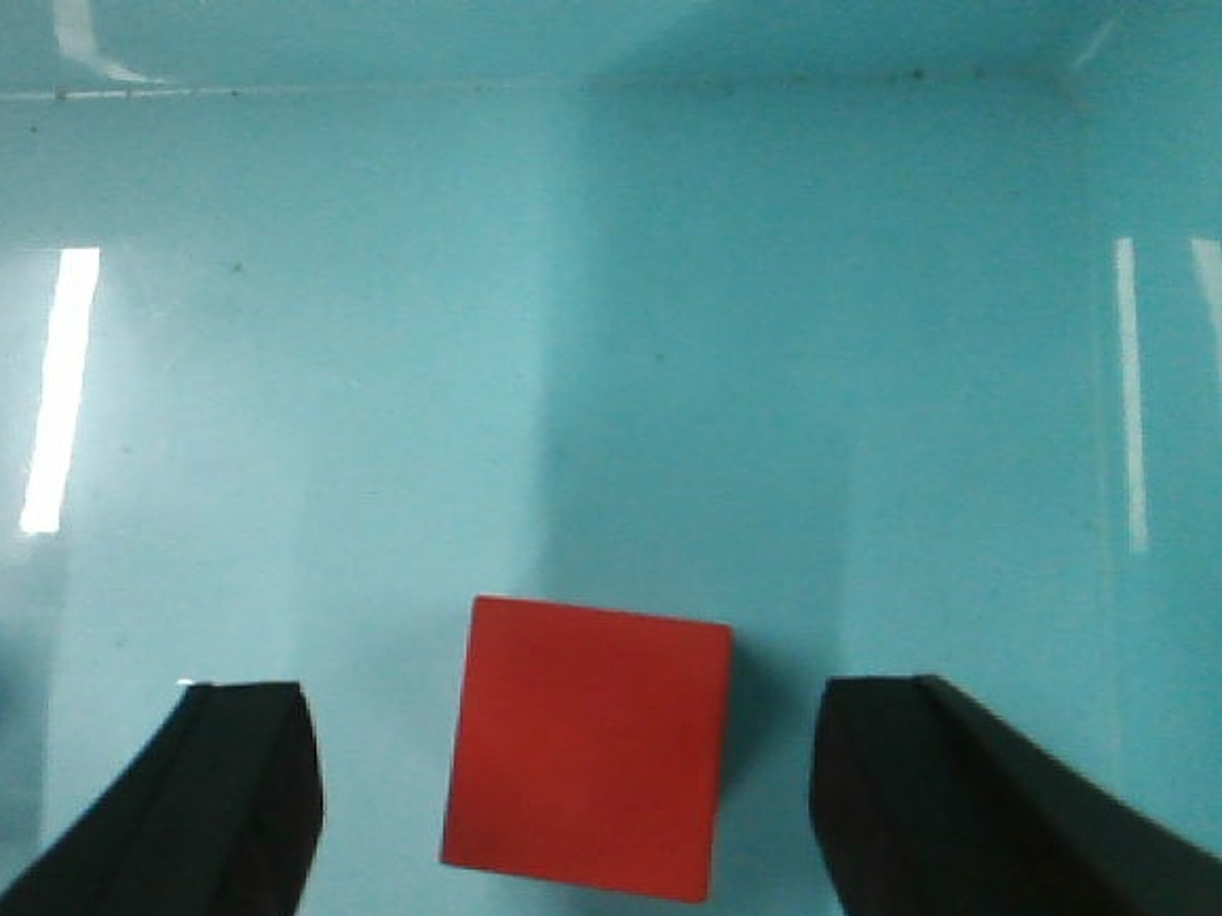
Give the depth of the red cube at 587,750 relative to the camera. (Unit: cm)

The distance from the camera to the red cube at 587,750 comes out to 13.8 cm.

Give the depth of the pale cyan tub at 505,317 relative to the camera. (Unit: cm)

The distance from the camera to the pale cyan tub at 505,317 comes out to 18.3 cm.

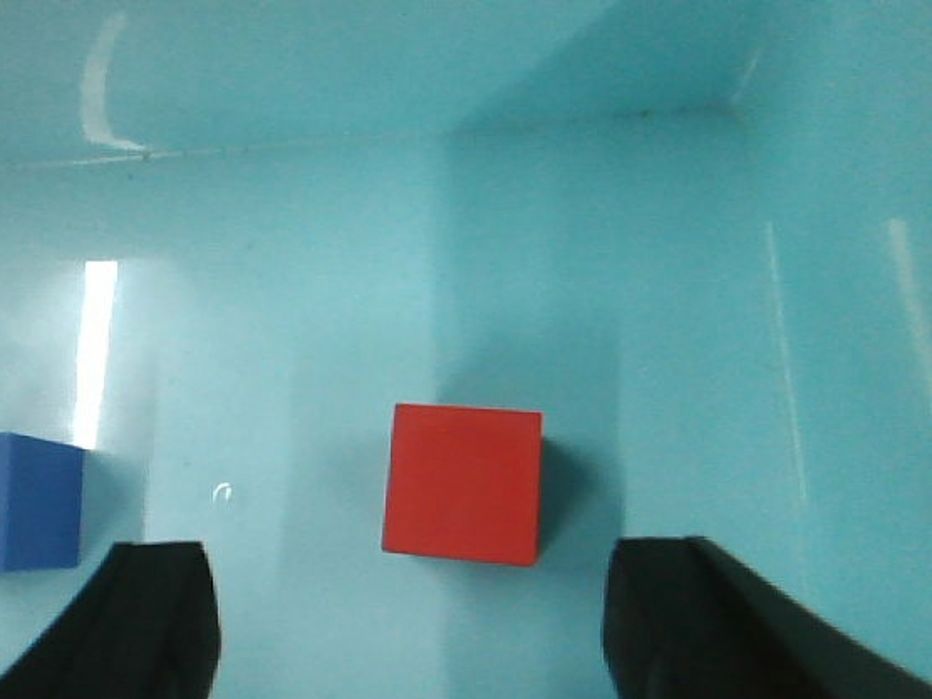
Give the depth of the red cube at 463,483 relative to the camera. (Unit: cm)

The distance from the camera to the red cube at 463,483 comes out to 19.2 cm.

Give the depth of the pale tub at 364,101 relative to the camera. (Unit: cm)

The distance from the camera to the pale tub at 364,101 comes out to 23.7 cm.

